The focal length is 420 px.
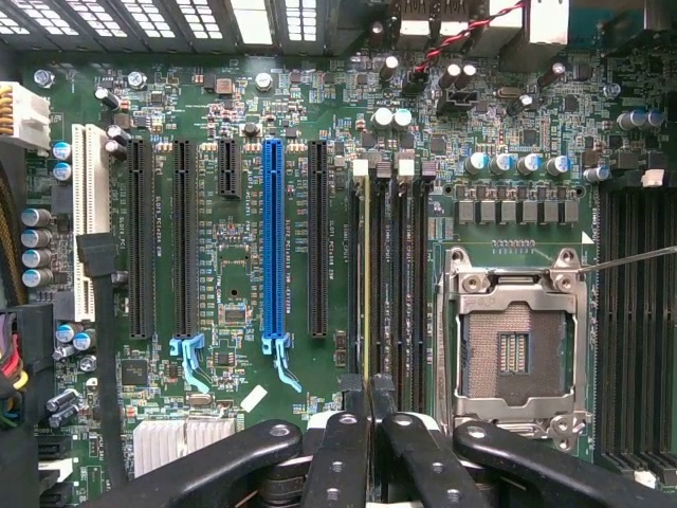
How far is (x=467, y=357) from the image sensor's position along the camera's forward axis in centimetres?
20.1

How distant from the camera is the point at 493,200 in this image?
202 mm

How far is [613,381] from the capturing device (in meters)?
0.207

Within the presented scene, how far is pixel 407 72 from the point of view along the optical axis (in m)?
0.198

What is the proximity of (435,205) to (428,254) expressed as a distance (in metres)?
0.024

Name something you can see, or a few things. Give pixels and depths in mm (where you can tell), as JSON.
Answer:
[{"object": "open processor socket", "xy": [513, 338], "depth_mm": 202}, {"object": "green motherboard", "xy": [243, 107], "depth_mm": 196}, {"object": "ram", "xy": [366, 275]}]

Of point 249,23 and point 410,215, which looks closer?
point 249,23

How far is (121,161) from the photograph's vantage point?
19.2cm

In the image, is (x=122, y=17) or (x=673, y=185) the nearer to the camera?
(x=122, y=17)

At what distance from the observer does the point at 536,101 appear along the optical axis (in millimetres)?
203

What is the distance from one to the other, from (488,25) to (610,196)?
0.103 meters

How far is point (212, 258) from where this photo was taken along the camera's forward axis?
197 mm

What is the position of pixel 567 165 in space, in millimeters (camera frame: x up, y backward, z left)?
(45, -197, -110)

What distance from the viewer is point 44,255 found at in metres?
0.188

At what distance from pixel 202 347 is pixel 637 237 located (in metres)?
0.220

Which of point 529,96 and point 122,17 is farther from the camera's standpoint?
point 529,96

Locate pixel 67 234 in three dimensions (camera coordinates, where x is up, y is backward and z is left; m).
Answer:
(0.012, -0.192, 0.126)

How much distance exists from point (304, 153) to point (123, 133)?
0.081m
